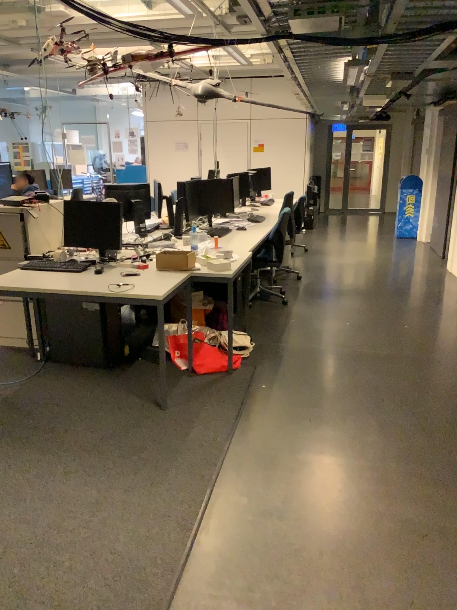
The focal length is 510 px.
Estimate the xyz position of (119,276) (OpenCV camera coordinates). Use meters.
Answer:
(-0.70, -0.14, 3.28)

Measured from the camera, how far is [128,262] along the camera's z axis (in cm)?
369

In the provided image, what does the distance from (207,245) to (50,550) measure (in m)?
2.63

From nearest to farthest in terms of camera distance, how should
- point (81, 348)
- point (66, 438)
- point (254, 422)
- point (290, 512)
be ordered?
point (290, 512)
point (66, 438)
point (254, 422)
point (81, 348)

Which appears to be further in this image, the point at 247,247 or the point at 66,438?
the point at 247,247

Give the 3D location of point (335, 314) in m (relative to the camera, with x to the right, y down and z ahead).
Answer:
(1.04, 0.16, 4.87)

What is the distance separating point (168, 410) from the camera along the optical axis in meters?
3.09

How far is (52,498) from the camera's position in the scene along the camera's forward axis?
229 cm

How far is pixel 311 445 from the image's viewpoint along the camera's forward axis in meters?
2.70

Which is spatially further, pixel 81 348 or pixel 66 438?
pixel 81 348

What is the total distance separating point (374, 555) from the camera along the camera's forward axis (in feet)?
6.46

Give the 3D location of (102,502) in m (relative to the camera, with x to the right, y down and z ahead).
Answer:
(-0.56, 0.91, 2.27)

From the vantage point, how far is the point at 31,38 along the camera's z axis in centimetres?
401

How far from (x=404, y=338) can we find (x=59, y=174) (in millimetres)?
3230

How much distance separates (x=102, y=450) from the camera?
8.75ft

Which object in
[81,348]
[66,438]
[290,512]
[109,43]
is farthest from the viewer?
[81,348]

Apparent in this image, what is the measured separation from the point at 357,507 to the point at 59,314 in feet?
8.06

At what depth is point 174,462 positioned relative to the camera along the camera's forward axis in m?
2.57

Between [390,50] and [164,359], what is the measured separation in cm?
263

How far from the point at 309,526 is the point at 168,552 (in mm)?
587

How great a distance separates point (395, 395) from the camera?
3248mm

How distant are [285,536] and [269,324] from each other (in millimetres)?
2669

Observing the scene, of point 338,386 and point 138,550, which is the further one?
point 338,386
